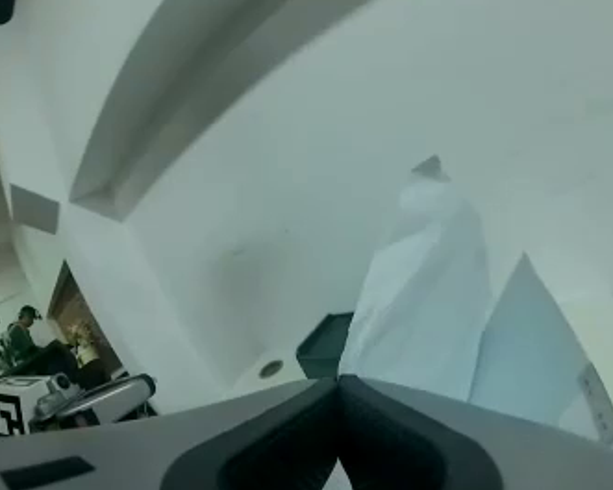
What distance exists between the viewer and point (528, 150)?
313 millimetres

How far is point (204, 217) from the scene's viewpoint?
71.8cm

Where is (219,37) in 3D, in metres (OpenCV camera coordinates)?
(-0.188, -0.422, 0.495)

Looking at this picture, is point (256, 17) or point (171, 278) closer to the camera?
point (256, 17)

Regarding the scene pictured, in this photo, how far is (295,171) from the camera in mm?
526

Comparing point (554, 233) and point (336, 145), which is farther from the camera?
point (336, 145)

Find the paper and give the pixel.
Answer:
(421, 283)

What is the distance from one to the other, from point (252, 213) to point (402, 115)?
0.375 m

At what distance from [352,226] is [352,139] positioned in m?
0.155

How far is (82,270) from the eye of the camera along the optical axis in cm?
97.1

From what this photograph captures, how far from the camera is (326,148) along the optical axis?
18.72 inches

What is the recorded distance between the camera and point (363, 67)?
1.277 ft

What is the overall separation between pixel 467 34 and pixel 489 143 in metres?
0.160

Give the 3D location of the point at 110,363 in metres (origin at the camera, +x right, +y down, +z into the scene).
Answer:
(-1.335, 0.792, 1.653)

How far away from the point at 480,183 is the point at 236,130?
0.475 metres

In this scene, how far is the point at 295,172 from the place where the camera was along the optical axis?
527 mm

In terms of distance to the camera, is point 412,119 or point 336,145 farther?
point 336,145

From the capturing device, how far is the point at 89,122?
58.9cm
